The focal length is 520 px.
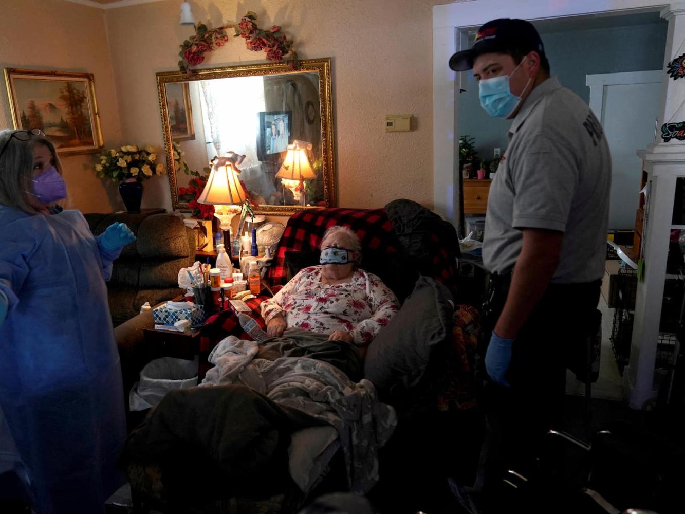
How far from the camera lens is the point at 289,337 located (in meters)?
2.33

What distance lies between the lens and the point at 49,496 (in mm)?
1787

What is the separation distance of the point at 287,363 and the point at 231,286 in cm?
89

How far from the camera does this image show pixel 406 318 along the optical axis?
2166 mm

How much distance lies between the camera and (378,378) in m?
2.09

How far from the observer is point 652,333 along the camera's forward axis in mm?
2602

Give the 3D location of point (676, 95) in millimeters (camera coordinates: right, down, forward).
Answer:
(1501, -726, 2398)

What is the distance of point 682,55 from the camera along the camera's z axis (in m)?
2.36

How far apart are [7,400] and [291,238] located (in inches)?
66.1

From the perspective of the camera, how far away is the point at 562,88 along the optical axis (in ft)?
4.80

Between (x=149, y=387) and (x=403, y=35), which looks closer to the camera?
(x=149, y=387)

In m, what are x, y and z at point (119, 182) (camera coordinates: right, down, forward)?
(-1.57, -0.53, 3.66)

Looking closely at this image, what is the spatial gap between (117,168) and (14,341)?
7.09ft

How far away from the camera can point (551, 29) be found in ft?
17.8

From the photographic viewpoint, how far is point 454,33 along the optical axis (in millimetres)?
2861

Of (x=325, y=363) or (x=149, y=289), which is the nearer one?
(x=325, y=363)

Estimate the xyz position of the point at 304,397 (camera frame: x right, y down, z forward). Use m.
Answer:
(-0.13, 0.50, 1.84)

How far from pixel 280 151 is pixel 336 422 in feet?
6.70

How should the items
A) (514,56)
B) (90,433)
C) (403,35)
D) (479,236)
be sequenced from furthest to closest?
(479,236) → (403,35) → (90,433) → (514,56)

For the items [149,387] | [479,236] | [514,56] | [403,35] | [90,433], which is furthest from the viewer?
[479,236]

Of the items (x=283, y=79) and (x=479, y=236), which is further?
(x=479, y=236)

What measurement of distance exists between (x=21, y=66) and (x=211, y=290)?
6.29 ft

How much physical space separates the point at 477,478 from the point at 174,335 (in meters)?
1.50
